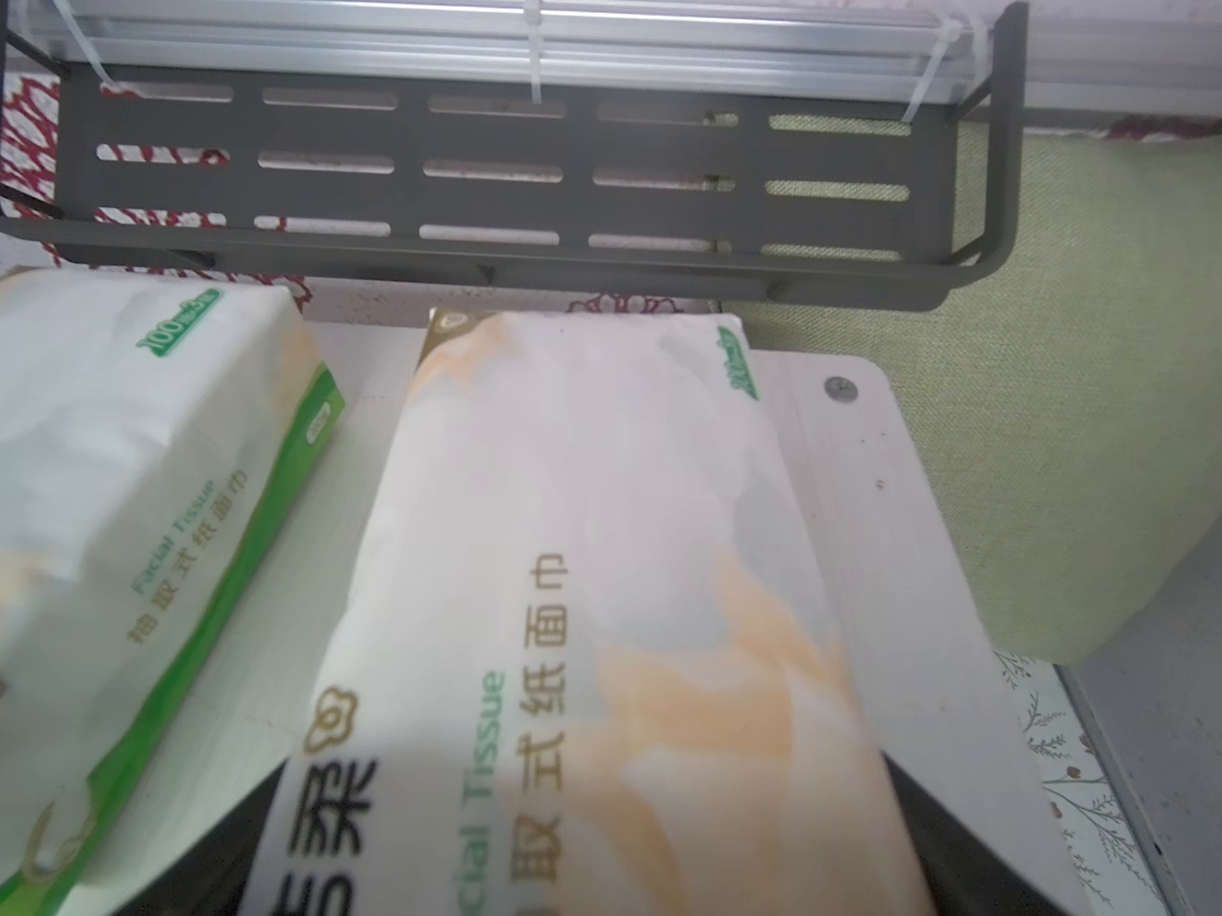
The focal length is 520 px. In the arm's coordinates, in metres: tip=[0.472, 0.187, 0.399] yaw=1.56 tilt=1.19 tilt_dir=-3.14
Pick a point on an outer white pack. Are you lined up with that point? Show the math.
Outer white pack: pixel (90, 433)
Going straight down, the gripper lands at: (588, 750)
Error right in the picture: about -0.108 m
Error up in the picture: about 0.049 m
Picture right, in the arm's axes = (cos(yaw), sin(yaw)) = (cos(1.56), sin(1.56)) = (0.011, 1.000)
Picture up, in the arm's axes = (-sin(yaw), cos(yaw)) = (-1.000, 0.011)
Move = error right * picture right + error up * picture up = -0.108 * (0.011, 1.000) + 0.049 * (-1.000, 0.011) = (-0.050, -0.107) m
Target = tip + move = (0.472, 0.187) + (-0.050, -0.107) = (0.422, 0.080) m
Distance to move = sqrt((-0.050)^2 + (-0.107)^2) = 0.118 m
Lined up (within 0.02 m)? 0.118 >= 0.02, so no
